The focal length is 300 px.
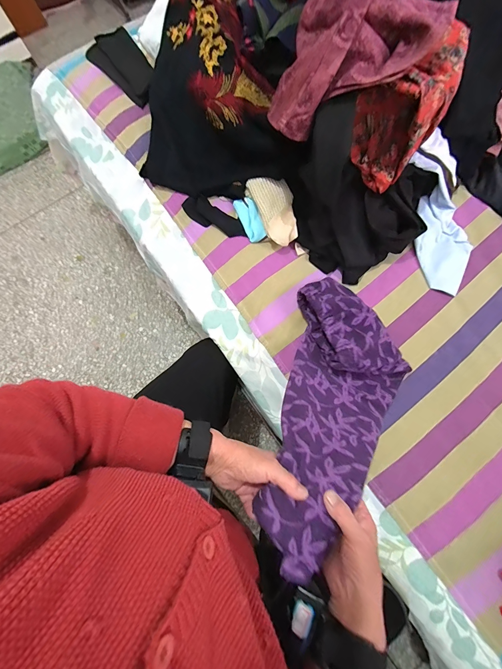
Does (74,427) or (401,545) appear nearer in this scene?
(74,427)

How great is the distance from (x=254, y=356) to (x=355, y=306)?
0.212m

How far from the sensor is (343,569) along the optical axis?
317mm

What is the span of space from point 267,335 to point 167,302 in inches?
28.44

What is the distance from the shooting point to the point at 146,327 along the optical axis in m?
1.165

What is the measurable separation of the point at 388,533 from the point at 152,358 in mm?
893

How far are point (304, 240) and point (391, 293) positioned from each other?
208 mm

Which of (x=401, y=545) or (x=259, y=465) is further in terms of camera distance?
(x=401, y=545)

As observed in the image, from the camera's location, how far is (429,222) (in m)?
0.636

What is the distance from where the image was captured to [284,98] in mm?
457

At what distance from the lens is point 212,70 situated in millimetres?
539

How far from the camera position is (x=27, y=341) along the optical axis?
3.836 feet

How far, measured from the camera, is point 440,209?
2.063ft

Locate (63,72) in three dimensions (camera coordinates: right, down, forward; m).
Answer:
(-0.525, -0.736, 0.835)

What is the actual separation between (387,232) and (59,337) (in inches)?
47.14

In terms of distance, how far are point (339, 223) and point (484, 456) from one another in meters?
0.476

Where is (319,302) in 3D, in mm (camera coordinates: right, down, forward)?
(120, -55, 520)

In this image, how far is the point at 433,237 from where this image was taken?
630 millimetres

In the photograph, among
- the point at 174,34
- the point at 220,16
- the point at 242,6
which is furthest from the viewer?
the point at 174,34

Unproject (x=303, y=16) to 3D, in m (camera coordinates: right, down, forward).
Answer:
(0.076, -0.465, 0.436)

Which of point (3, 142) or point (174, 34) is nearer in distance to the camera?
point (174, 34)

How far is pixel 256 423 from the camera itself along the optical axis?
3.413ft

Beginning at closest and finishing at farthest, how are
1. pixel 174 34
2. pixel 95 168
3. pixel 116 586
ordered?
1. pixel 116 586
2. pixel 174 34
3. pixel 95 168
